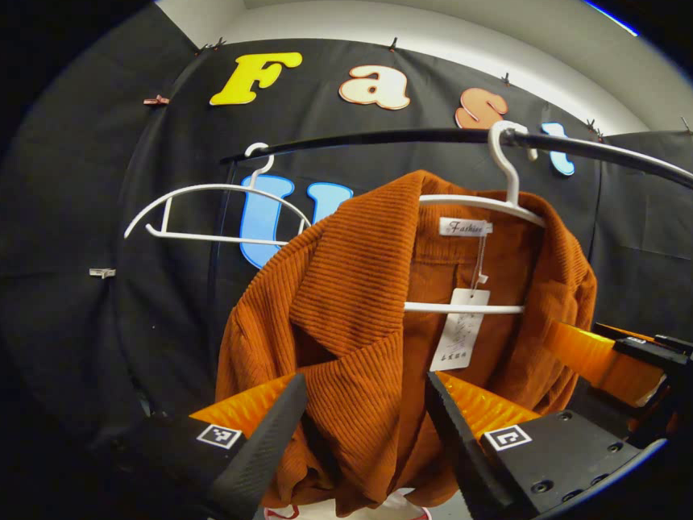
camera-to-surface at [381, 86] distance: 26 inches.
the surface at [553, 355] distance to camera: 6 inches.
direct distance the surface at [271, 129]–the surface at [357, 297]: 30 inches.
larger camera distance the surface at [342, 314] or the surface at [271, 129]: The surface at [271, 129].
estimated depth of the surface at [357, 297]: 6 inches.
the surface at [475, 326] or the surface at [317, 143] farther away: The surface at [317, 143].
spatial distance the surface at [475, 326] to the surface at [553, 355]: 3 inches.
